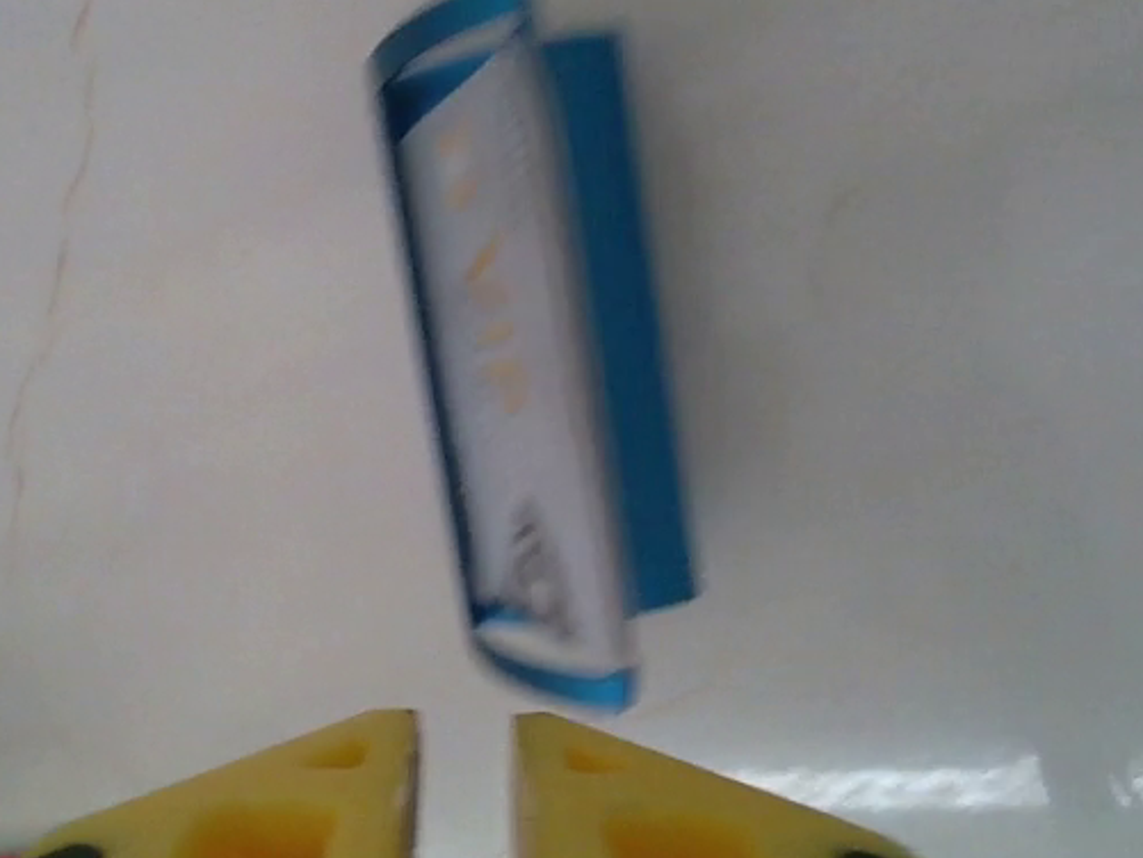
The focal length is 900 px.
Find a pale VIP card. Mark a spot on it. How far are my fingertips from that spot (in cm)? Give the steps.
Where the fingertips would meet: at (467, 751), depth ≈ 9.4 cm
Pale VIP card: at (482, 163), depth ≈ 13.5 cm
Ahead = object depth - fingertip depth = 13.5 - 9.4 = 4.1 cm
Right of the fingertips ≈ 0.3 cm
Down from the fingertips ≈ -7.4 cm
Total distance = √(ahead² + right² + down²) = √(4.1² + 0.3² + (-7.4)²) = 8.5 cm
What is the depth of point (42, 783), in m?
0.272
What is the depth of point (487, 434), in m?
0.150
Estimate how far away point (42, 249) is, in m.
0.227
